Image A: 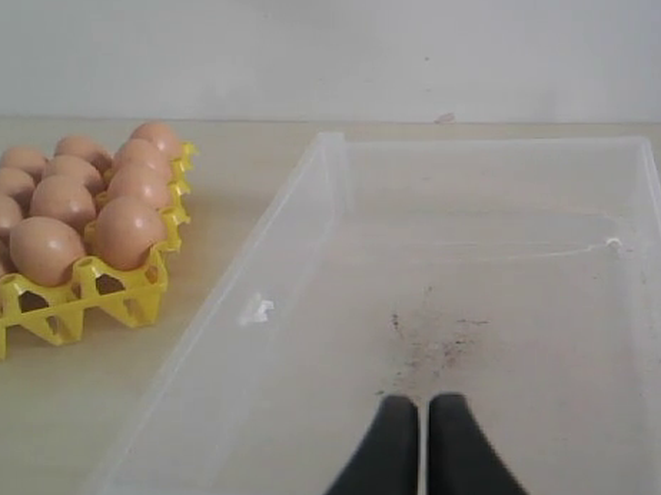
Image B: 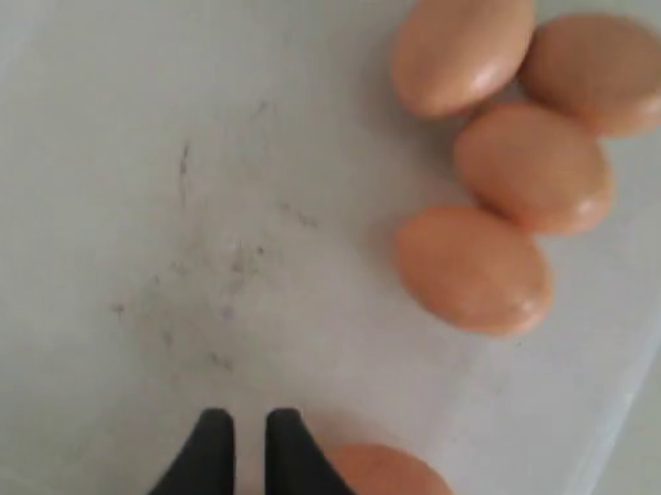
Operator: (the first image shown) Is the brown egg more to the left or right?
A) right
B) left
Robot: B
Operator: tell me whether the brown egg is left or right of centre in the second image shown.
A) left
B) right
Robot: B
